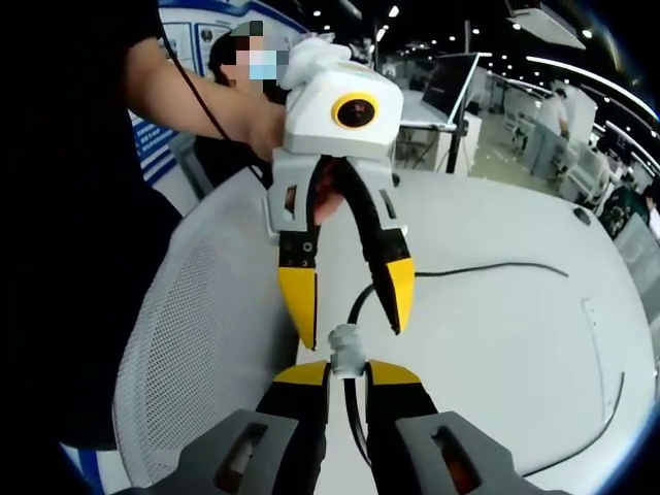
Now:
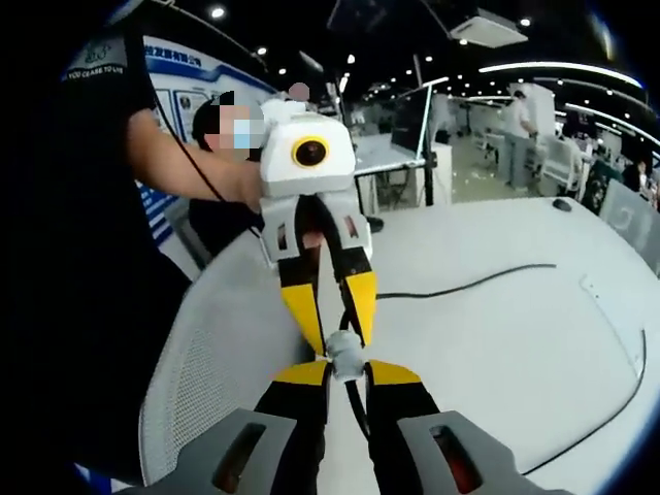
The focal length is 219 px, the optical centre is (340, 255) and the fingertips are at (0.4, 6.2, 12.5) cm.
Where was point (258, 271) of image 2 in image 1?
[254, 216]
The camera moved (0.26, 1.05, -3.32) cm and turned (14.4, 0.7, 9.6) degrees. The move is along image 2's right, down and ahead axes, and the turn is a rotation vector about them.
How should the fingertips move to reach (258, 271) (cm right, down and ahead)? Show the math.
Same point in image 1: (254, 216)
Lens distortion: too large to triangulate
Depth by eye ≈ 33.9 cm
Right of the camera ≈ -13.4 cm
Down from the camera ≈ 2.6 cm
Offset = (right, down, depth) - fingertips = (-13.4, 2.6, 33.9) - (0.4, 6.2, 12.5) = (-13.8, -3.6, 21.4) cm
Would closing now pinch that exact spot? no
